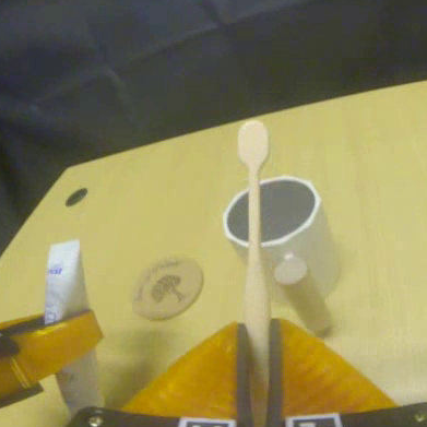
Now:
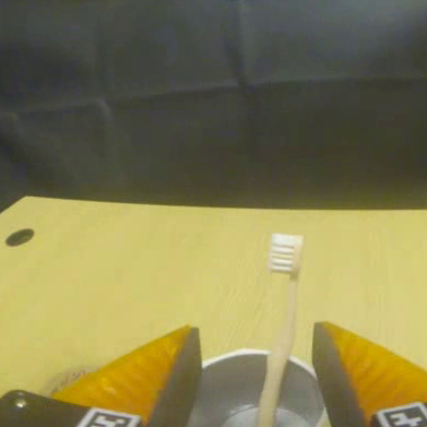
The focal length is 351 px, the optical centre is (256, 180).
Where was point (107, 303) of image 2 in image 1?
[167, 212]
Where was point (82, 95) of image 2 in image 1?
[89, 71]
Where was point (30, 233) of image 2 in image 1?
[83, 191]
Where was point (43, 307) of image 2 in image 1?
[117, 232]
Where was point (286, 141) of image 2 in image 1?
[270, 63]
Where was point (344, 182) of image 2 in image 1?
[327, 85]
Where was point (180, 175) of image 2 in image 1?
[193, 112]
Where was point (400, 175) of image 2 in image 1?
[370, 70]
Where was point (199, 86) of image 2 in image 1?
[186, 37]
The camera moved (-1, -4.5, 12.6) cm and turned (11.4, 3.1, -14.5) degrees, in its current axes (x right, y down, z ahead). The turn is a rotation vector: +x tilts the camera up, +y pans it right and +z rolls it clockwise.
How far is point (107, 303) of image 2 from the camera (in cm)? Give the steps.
Match in image 1: (167, 212)
Lens distortion: too large to triangulate
Depth by eye ≈ 34.8 cm
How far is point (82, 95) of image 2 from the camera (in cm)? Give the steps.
Match in image 1: (89, 71)
Lens distortion: too large to triangulate
Depth by eye ≈ 66.0 cm
